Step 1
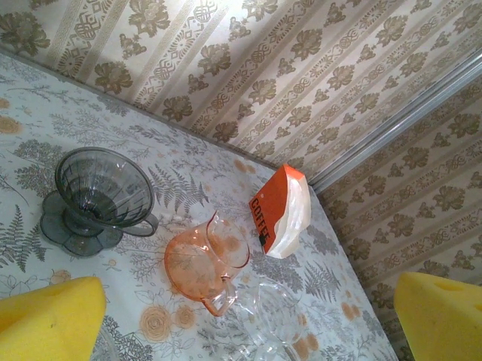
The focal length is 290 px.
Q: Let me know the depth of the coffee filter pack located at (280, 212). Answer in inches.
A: 21.7 inches
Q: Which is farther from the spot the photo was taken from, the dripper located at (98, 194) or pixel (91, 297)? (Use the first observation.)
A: The dripper located at (98, 194)
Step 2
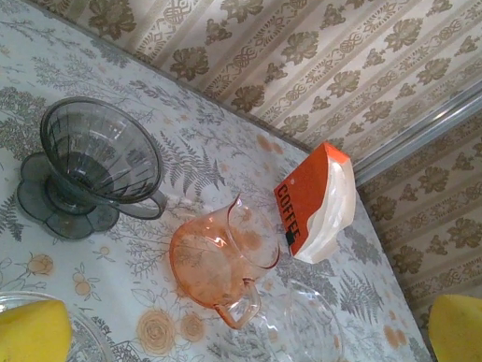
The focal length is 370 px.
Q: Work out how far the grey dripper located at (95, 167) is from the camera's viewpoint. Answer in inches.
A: 13.5 inches
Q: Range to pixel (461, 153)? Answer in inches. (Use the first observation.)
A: 28.9 inches
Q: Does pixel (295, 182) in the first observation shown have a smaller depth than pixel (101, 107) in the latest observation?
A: No
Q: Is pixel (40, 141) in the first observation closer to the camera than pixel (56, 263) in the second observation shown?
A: No
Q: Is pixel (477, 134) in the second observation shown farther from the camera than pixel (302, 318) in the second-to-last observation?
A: Yes
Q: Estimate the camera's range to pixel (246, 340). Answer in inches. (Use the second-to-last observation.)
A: 16.4 inches
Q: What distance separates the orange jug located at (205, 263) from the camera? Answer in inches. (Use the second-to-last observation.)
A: 17.0 inches
